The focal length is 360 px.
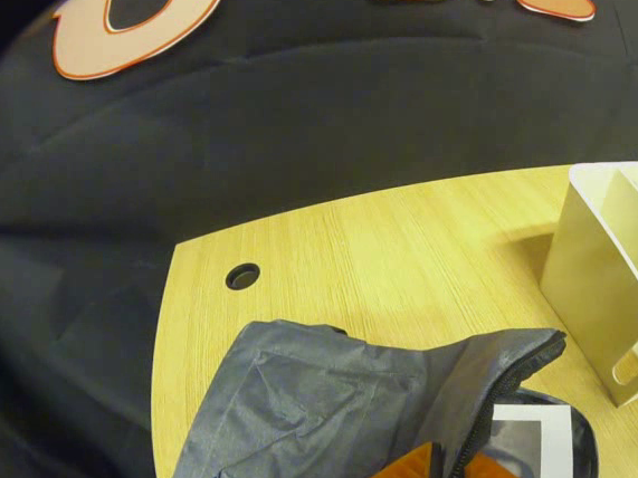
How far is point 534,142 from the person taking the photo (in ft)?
1.813

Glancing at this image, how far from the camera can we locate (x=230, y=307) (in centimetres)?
48.0

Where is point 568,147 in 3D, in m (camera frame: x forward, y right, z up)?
(0.563, 0.462, 0.233)

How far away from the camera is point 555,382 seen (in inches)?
11.58

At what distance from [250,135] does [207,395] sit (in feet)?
1.247

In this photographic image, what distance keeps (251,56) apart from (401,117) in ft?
0.813

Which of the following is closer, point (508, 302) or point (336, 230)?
point (508, 302)

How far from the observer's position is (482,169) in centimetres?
59.4

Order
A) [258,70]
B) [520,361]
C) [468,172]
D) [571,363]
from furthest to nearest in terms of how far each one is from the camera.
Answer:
[468,172] → [258,70] → [571,363] → [520,361]

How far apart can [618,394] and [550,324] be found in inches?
5.27

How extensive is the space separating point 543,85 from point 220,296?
2.069ft

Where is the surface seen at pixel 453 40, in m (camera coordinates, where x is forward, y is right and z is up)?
(0.415, 0.152, 0.332)

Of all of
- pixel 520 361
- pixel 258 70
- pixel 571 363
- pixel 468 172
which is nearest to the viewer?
pixel 520 361

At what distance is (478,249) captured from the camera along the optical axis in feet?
1.538

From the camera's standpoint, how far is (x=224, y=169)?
527mm

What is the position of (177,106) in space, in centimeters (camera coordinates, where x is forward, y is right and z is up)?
(43.6, -20.9, 20.8)

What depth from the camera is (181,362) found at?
425 millimetres

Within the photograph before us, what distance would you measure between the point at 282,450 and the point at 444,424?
0.730 ft

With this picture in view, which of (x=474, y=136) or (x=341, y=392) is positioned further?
(x=474, y=136)

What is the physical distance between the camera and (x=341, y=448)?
277mm

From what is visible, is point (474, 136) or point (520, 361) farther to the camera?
point (474, 136)

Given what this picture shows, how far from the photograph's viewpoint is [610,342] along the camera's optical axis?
0.849 ft

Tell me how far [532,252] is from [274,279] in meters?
0.374
